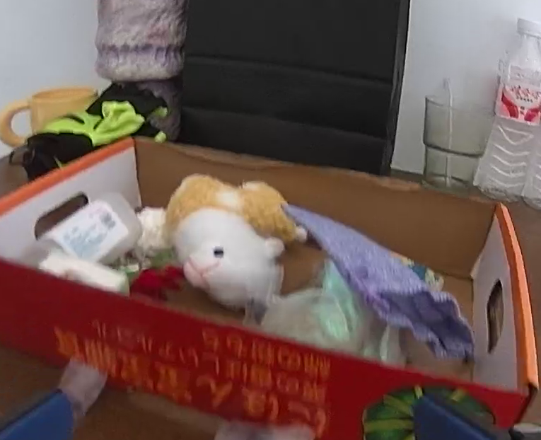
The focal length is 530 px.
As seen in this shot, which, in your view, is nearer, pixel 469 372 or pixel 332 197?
pixel 469 372

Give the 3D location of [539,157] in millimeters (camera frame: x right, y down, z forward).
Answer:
(325, -81, 575)

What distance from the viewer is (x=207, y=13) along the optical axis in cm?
58.6

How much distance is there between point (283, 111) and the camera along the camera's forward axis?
1.955 ft

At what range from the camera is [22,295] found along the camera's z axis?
26.2cm

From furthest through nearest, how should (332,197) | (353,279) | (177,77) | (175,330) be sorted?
1. (177,77)
2. (332,197)
3. (353,279)
4. (175,330)

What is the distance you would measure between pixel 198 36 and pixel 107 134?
0.163 meters

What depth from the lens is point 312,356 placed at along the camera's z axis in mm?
214

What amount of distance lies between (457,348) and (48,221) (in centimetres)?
29.5

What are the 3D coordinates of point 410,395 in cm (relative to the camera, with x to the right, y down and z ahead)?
(5.9, 7.2, 20.6)

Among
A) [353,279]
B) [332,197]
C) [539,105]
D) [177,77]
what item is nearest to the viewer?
[353,279]

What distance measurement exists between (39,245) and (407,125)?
20.02 inches

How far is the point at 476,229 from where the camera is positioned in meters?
0.397

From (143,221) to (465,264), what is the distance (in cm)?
26.2

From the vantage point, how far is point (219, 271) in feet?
1.051

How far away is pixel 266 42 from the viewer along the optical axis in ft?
1.892

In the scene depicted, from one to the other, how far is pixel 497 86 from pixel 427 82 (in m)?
0.091

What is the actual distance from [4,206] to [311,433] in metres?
0.244

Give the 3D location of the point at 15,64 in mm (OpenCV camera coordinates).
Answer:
(-453, -289, 841)

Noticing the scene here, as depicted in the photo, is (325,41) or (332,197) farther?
(325,41)

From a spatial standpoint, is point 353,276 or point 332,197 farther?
point 332,197

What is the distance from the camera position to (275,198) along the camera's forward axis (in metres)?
0.411

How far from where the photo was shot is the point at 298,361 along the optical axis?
0.715ft
